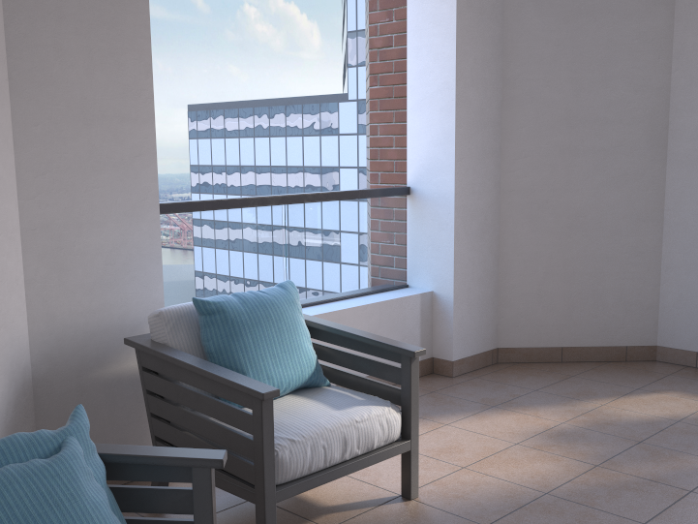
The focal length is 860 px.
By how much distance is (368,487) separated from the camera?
340cm

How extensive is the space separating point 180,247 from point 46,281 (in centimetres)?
90

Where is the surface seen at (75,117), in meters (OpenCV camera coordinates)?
(-1.01, -0.53, 3.18)

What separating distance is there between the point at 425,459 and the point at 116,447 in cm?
187

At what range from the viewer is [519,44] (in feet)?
16.6

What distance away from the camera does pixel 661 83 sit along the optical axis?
5.11m

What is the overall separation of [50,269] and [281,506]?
4.05 feet

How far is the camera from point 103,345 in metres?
3.33

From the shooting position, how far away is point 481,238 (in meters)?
5.09

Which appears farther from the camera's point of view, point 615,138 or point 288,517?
point 615,138

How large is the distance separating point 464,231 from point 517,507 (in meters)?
2.07

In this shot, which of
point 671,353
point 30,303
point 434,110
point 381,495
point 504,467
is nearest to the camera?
point 30,303

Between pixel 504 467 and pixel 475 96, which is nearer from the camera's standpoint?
pixel 504 467

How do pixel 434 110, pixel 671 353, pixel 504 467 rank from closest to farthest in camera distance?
1. pixel 504 467
2. pixel 434 110
3. pixel 671 353

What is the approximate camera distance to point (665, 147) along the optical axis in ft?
16.9

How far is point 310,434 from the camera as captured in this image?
2.89 meters

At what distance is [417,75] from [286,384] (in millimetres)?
2424

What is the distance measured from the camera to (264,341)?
317 cm

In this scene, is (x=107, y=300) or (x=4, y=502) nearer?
(x=4, y=502)

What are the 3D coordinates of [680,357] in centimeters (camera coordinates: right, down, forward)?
(201, 58, 523)

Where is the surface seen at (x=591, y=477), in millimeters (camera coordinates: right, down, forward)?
(990, 880, 3477)

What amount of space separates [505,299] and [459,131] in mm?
1106

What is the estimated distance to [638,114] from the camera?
513cm
